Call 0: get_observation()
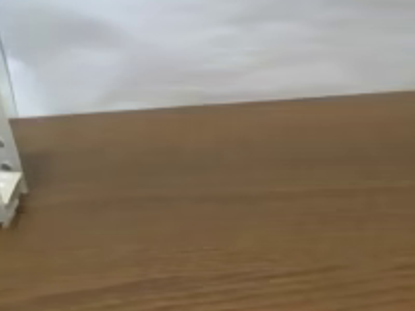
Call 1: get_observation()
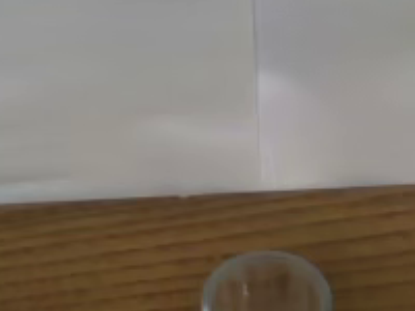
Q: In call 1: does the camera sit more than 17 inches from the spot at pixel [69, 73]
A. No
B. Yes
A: A
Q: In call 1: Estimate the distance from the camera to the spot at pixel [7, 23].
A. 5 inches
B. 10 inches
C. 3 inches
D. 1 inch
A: B
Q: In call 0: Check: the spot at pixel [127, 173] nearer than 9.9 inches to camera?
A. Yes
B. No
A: B
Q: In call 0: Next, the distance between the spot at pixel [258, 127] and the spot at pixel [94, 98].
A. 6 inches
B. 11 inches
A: A
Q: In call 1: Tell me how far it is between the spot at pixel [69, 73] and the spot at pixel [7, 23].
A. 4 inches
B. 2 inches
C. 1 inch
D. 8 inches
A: C
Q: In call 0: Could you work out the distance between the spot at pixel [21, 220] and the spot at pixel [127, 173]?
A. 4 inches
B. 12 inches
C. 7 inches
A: A
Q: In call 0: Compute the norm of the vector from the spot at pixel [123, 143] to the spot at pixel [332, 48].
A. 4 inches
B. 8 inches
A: B
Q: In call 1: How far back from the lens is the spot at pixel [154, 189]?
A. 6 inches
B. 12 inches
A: B
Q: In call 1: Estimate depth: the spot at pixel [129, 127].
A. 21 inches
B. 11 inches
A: B
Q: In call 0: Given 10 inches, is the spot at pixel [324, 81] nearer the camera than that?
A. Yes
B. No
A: B
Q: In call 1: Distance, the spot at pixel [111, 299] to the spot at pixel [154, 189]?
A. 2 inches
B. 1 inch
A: A
